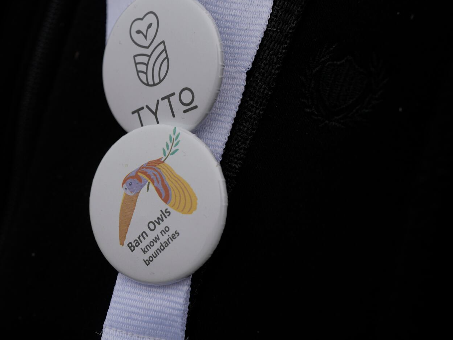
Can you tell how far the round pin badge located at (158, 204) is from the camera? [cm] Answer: 24.2 centimeters from the camera.
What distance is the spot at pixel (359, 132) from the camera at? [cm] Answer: Its depth is about 22.9 centimeters.
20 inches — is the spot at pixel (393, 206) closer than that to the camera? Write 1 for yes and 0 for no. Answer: 1
